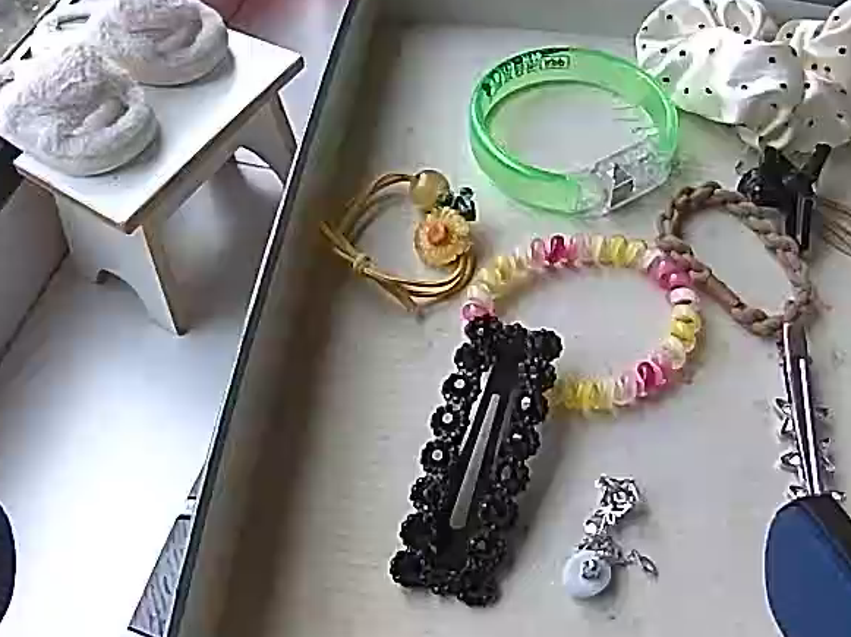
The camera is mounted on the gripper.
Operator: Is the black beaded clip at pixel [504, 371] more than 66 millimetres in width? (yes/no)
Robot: No.
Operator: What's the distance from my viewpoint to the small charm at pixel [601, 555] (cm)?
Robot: 22.1 centimetres.
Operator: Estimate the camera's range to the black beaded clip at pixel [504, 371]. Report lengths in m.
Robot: 0.249 metres.
